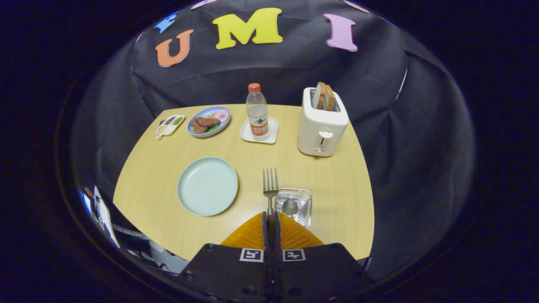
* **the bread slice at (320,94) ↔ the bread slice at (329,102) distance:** 36 millimetres.
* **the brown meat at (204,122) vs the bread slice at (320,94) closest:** The bread slice.
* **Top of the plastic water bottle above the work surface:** 229 millimetres.
